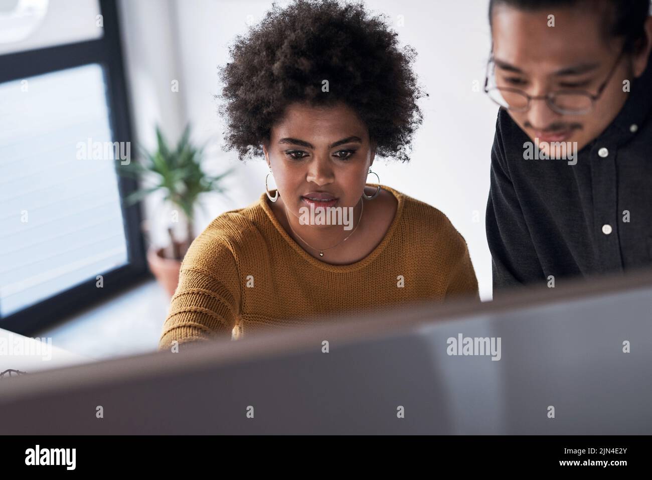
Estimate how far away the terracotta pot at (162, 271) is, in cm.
270.1
